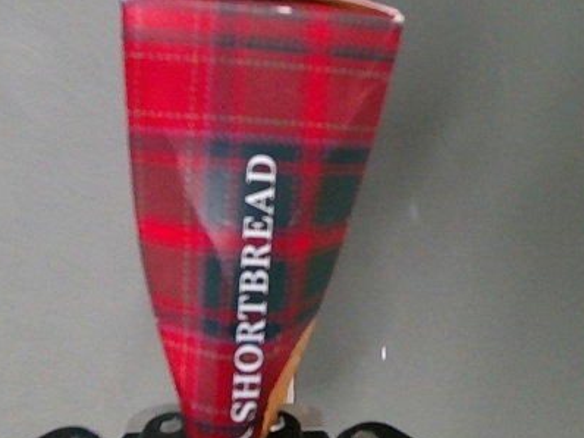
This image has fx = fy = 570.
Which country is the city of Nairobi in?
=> Nairobi is in Kenya.
Tell me the distance from the camera to the box near (254, 215). Tell me briefly.
=> 0.086 metres.
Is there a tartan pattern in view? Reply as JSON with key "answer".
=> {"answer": "yes"}
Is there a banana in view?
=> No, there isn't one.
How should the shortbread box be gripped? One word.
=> Gently
